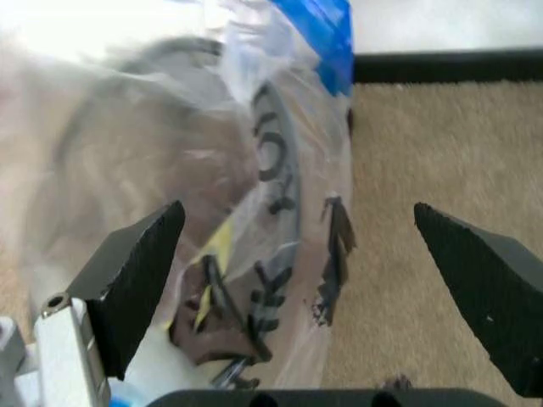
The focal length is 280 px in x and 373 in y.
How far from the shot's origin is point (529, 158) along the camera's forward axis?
0.389 metres

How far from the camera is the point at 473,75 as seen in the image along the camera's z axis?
0.422 metres

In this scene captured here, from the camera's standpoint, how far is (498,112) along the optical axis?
0.414 metres

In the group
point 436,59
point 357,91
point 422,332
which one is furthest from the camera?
point 357,91

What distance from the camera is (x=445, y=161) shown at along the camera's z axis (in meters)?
0.418

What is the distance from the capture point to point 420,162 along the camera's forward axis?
42.8cm

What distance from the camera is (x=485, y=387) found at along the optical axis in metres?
0.335

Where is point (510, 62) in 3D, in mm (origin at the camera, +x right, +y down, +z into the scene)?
(344, -153, 390)

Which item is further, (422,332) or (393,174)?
(393,174)

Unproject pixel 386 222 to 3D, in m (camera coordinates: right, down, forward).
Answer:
(0.178, 0.019, 0.417)

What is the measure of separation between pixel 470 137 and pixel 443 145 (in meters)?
0.039

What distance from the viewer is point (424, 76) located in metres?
0.445

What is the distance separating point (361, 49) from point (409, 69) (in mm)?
81

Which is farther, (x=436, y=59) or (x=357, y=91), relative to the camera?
(x=357, y=91)

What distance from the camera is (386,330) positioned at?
0.371 m

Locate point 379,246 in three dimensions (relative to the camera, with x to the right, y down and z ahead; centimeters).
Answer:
(16.5, 4.5, 41.0)

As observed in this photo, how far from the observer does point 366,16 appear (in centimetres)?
39.1

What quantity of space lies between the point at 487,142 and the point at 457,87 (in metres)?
0.080

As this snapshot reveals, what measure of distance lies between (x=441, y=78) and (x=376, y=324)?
0.311 meters

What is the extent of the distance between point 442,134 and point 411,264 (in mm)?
165

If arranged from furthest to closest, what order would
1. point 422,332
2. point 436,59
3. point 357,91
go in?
point 357,91 > point 436,59 > point 422,332

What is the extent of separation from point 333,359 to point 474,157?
30.7 cm

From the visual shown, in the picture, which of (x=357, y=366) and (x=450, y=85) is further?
(x=450, y=85)
